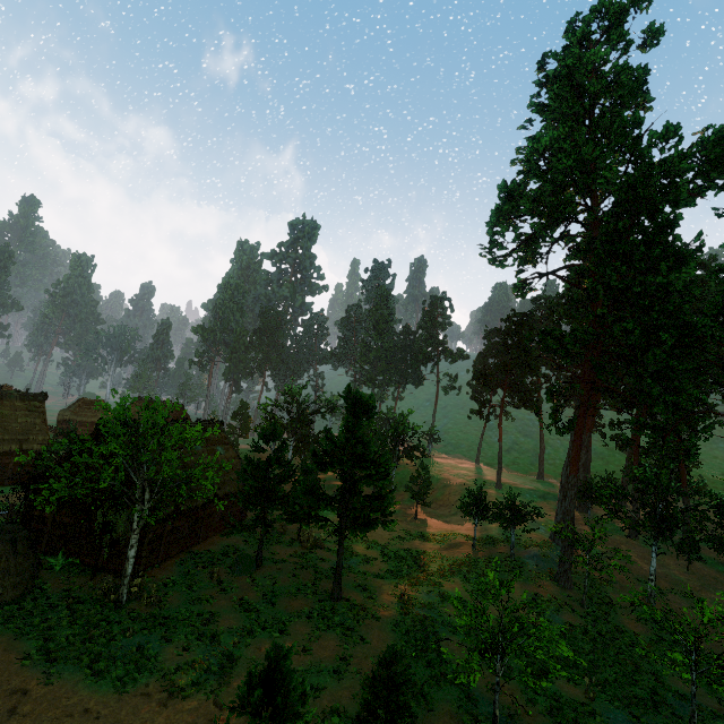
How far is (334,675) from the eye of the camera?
14.5 metres

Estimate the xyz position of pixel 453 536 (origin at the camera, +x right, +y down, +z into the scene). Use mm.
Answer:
(8388, 16099, 33344)

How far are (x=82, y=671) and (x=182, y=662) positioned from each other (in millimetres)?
3420

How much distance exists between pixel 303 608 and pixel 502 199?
35.5 meters

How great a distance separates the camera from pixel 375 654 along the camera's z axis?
15.9 metres

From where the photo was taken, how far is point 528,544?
1249 inches

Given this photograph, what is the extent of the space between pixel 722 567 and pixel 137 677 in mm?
44583

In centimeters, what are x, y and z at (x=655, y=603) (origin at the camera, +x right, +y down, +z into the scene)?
(1999, 1645, 2466)

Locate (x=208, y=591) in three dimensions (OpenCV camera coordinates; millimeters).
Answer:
(-8363, 12498, 19750)

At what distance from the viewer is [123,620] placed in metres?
16.5

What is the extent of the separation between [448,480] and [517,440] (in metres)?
30.7

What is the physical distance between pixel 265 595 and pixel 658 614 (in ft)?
58.7

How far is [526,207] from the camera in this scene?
34.6m

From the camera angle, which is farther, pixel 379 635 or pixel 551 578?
pixel 551 578

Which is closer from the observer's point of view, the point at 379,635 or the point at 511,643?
the point at 511,643

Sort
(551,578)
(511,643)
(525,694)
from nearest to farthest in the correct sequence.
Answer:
1. (511,643)
2. (525,694)
3. (551,578)

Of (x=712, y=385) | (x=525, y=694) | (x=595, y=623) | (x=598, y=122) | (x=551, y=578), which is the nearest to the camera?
(x=525, y=694)

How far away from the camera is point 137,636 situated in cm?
1570

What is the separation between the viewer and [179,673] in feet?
46.0

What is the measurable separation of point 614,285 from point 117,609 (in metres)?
33.9

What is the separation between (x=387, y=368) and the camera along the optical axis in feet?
247

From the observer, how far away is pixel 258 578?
21047mm

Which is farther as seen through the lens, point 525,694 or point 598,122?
point 598,122
